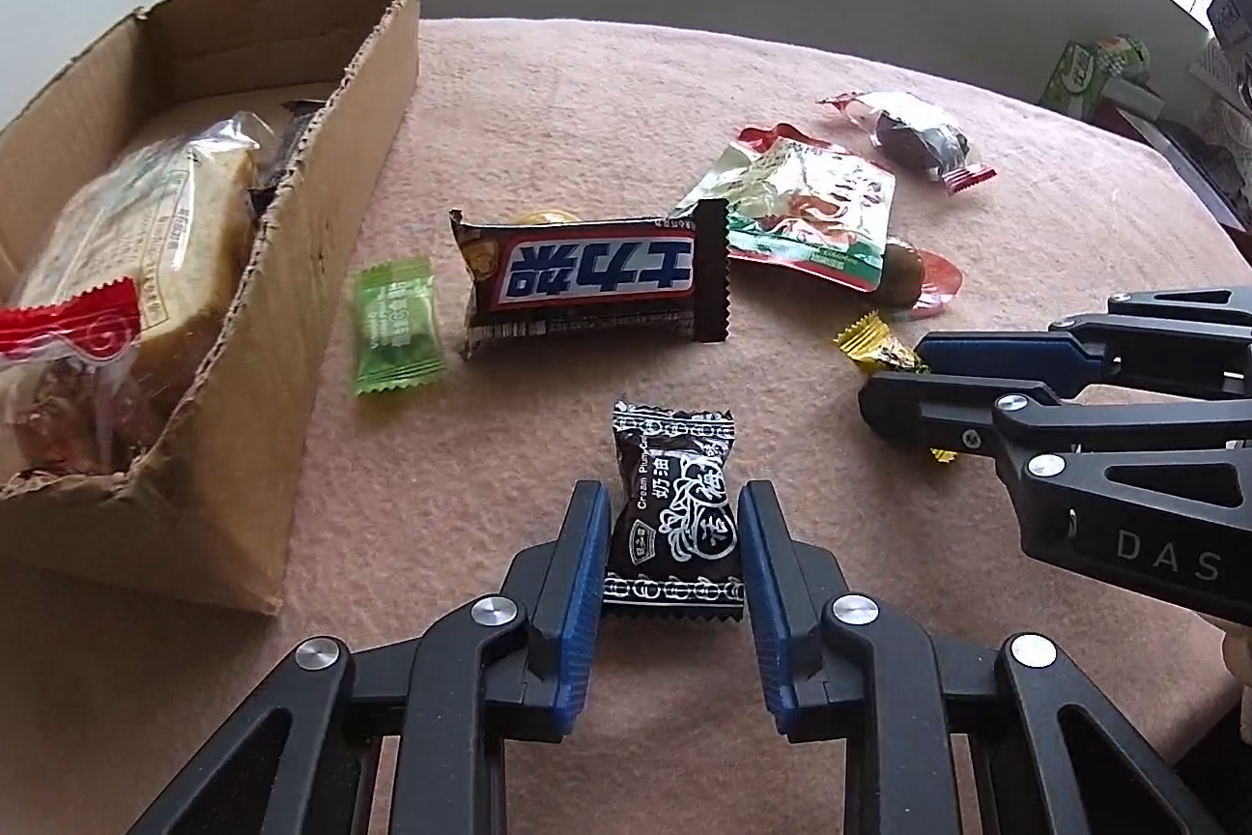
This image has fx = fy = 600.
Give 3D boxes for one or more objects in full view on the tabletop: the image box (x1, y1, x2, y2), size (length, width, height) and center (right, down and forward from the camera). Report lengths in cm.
- snickers chocolate bar: [450, 199, 728, 357]; [7.5, 2.9, 3.0]; [-0.7, -3.6, 15.4] cm

